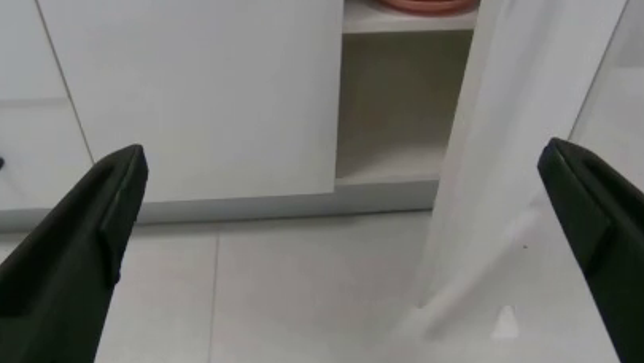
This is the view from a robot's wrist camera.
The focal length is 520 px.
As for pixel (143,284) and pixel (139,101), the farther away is pixel (143,284).
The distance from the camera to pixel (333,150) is 0.837 m.
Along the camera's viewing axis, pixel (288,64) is 0.735 m out.
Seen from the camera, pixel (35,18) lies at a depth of 0.661 m.
